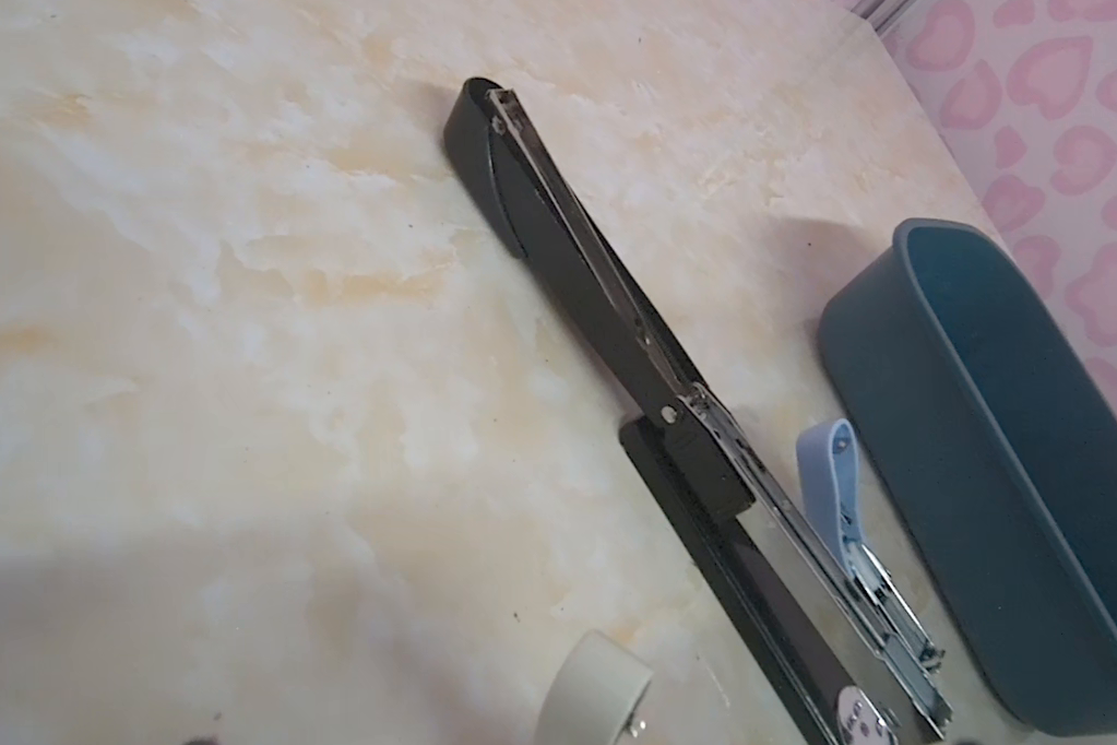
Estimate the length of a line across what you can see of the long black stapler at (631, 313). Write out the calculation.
Physical size ≈ 26.8 cm
Edges: (486, 80), (900, 743)
Apparent size = √((900 − 486)² + (743 − 80)²) = 782 px
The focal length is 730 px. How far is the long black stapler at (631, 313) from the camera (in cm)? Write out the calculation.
Depth = focal length × physical size / apparent size = 730 × 26.8 / 782 = 25.0 cm
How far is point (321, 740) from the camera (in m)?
0.173
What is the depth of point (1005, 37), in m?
0.743
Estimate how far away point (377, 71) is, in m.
0.296
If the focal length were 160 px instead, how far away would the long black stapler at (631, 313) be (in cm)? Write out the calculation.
Depth = focal length × physical size / apparent size = 160 × 26.8 / 782 = 5.5 cm
